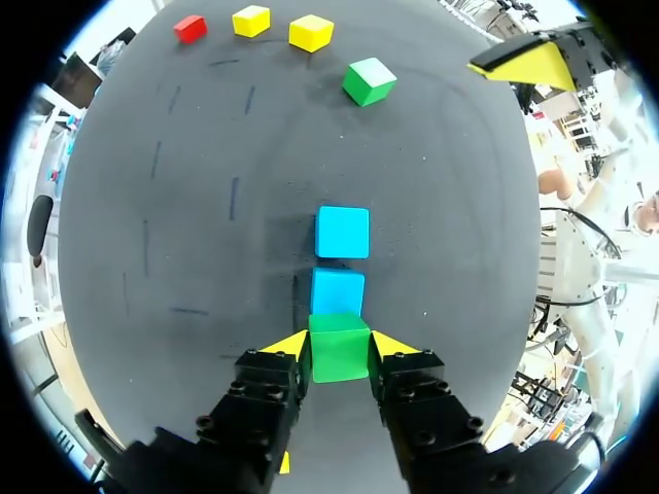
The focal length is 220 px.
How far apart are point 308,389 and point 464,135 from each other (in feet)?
0.959

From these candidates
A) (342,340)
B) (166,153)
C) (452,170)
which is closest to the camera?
(342,340)

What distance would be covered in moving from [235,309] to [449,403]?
0.147 m

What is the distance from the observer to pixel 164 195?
12.9cm

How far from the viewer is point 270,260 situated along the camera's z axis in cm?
14.9

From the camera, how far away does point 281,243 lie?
5.89 inches

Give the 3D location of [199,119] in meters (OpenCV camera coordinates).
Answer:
(-0.120, -0.113, 0.131)

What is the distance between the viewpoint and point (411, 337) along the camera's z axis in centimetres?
17.2

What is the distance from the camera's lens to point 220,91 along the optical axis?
5.22 inches

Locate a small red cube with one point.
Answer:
(188, 28)

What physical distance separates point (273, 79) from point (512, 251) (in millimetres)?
311

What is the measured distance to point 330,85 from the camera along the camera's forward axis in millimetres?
151

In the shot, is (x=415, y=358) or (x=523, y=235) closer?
(x=415, y=358)

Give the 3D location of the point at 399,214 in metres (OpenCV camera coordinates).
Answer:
(0.047, -0.029, 0.166)

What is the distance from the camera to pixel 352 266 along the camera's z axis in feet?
0.524

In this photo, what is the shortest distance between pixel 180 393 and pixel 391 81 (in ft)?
1.103

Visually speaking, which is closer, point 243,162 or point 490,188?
point 243,162

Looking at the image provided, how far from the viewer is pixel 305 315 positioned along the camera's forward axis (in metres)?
0.154
